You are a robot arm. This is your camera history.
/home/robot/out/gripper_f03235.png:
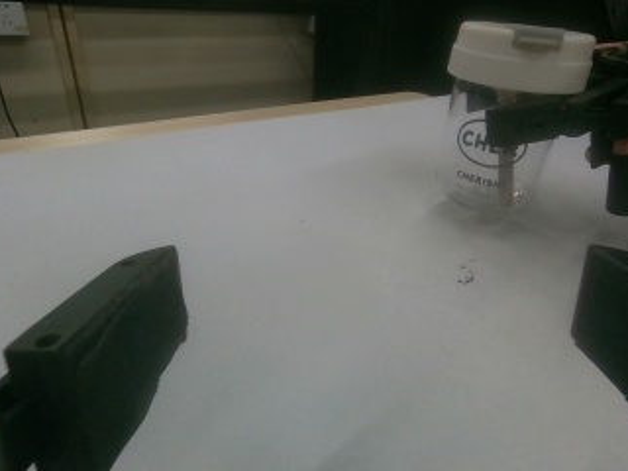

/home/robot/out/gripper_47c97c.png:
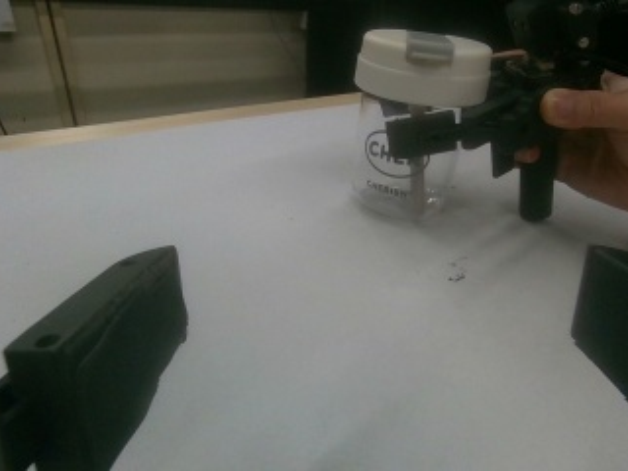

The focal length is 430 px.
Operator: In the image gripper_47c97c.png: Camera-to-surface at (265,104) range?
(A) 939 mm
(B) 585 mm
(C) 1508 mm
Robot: B
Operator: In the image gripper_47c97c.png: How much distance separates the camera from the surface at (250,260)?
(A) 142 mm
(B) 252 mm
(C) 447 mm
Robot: B
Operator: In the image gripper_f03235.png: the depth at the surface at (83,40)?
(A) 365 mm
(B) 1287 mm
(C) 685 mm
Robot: B
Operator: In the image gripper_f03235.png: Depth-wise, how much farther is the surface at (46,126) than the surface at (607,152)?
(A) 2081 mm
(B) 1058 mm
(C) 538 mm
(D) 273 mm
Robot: B
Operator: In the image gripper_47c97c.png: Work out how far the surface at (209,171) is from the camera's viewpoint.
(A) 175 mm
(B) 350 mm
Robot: B
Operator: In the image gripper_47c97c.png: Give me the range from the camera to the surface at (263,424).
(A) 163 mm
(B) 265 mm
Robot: A
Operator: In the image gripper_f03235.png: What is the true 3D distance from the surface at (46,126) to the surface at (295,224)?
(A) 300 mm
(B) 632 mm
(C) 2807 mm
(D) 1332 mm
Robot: D
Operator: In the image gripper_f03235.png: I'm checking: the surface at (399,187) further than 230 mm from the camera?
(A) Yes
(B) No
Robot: A
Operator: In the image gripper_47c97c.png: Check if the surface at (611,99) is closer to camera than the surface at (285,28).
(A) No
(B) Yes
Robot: B
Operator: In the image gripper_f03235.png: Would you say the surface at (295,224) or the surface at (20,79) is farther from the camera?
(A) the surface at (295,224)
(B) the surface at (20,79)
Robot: B
